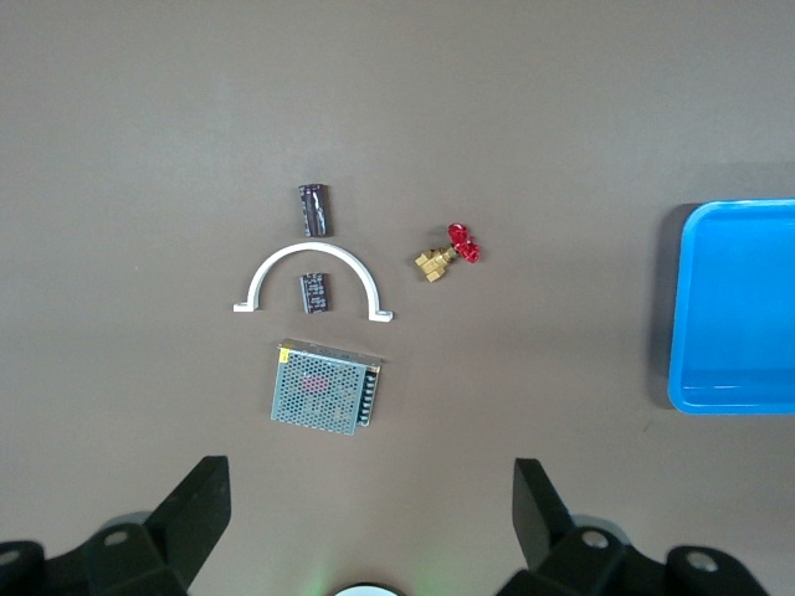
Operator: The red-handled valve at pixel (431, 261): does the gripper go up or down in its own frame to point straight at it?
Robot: Up
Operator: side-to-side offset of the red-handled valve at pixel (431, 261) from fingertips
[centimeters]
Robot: Right by 4.6 centimeters
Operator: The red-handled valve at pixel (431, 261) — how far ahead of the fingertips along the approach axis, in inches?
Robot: 16.7 inches
